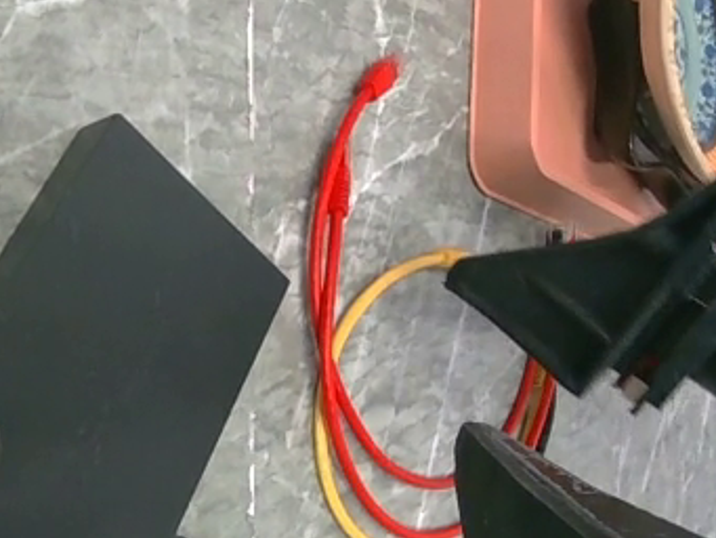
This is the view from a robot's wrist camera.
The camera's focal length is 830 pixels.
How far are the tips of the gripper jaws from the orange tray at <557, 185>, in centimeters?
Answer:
38.6 cm.
